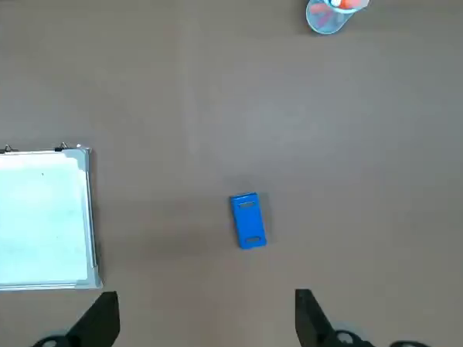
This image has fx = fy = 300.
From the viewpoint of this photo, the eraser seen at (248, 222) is 59.9 centimetres away.
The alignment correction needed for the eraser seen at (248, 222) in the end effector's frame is 5.2 centimetres to the right and 6.7 centimetres down.
